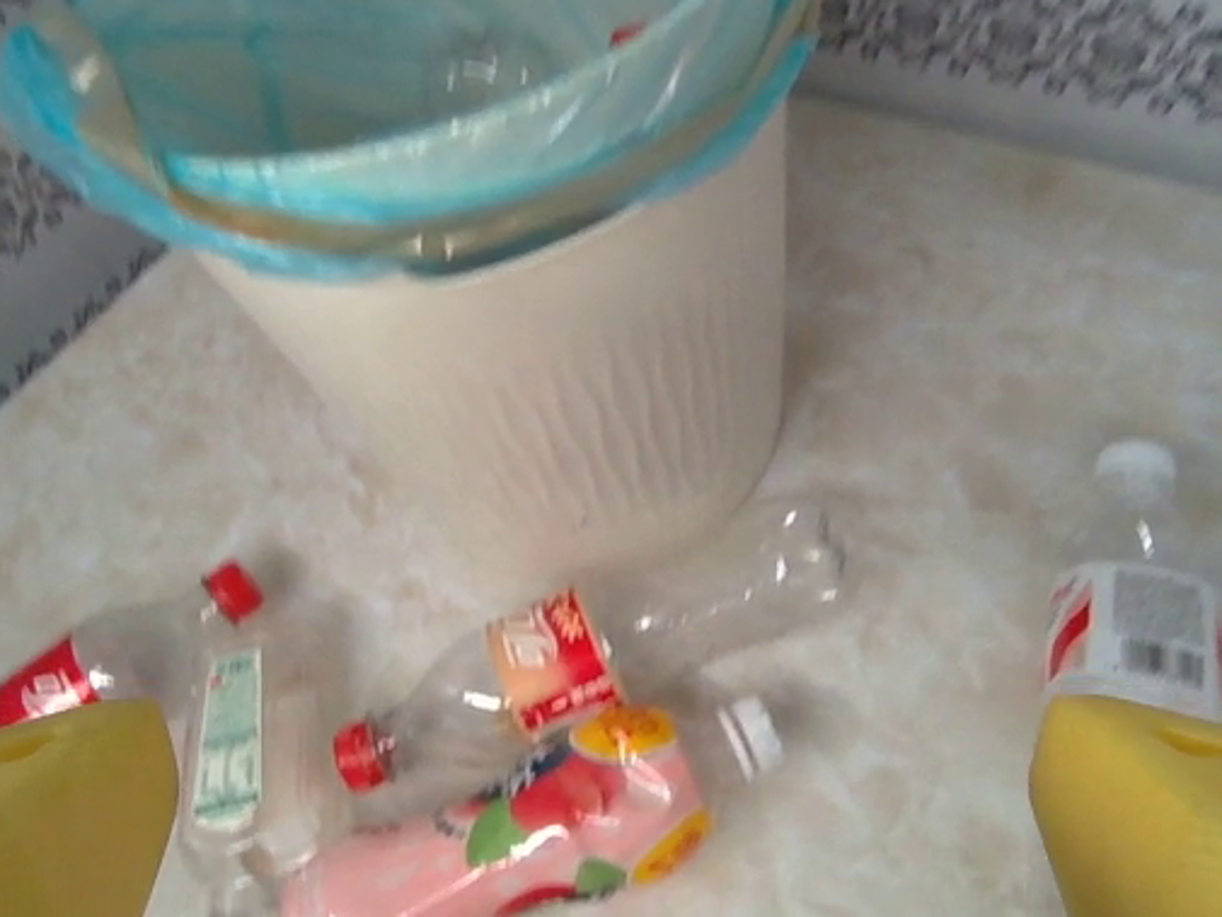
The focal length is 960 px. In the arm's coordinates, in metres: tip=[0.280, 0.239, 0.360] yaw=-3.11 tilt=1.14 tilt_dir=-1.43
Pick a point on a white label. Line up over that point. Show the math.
White label: at (1133, 627)
Going straight down, the gripper lands: below the picture
Gap right in the picture ~ 0.147 m
Gap up in the picture ~ 0.124 m
Picture right, in the arm's axes = (cos(yaw), sin(yaw)) = (cos(-3.11), sin(-3.11)) = (-1.000, -0.032)
Picture up, in the arm's axes = (-sin(yaw), cos(yaw)) = (0.032, -1.000)
Move = gap right * picture right + gap up * picture up = 0.147 * (-1.000, -0.032) + 0.124 * (0.032, -1.000) = (-0.143, -0.129) m
Goal = tip + move = (0.280, 0.239) + (-0.143, -0.129) = (0.137, 0.110) m
Length of the move = sqrt((-0.143)**2 + (-0.129)**2) = 0.193 m
Lined up to begin with (within 0.02 m)? 0.193 >= 0.02, so no
